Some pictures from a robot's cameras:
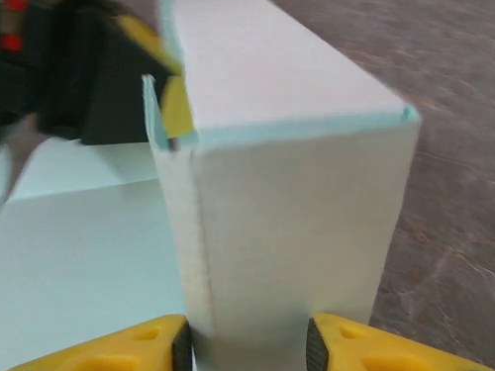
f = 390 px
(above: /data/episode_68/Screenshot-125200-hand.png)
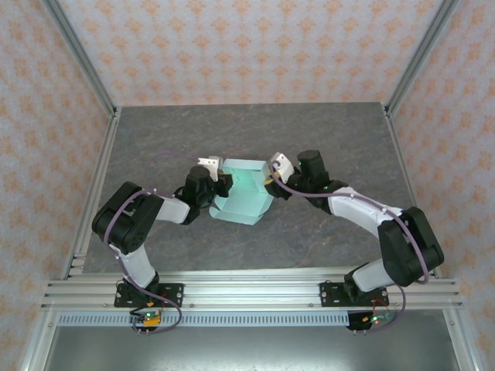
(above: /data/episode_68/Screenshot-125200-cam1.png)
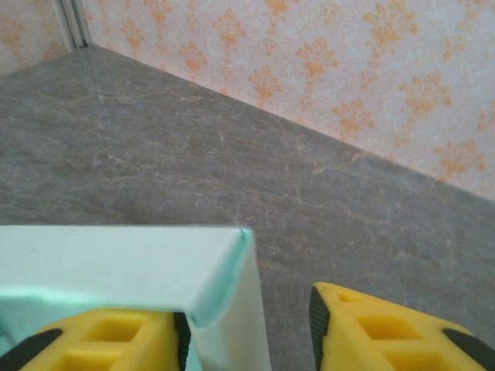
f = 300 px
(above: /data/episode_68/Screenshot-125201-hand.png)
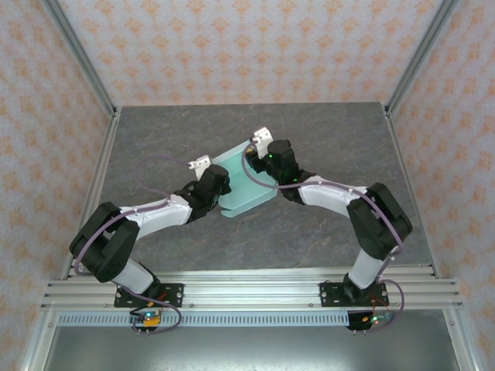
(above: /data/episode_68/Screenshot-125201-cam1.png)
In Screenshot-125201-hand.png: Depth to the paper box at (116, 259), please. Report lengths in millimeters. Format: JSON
{"result_mm": 90}
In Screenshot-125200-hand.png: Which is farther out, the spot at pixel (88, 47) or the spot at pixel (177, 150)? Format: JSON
{"result": "spot at pixel (88, 47)"}
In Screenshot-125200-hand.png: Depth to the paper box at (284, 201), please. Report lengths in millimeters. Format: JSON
{"result_mm": 72}
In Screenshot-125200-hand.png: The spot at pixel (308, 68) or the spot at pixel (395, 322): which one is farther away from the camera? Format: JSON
{"result": "spot at pixel (395, 322)"}
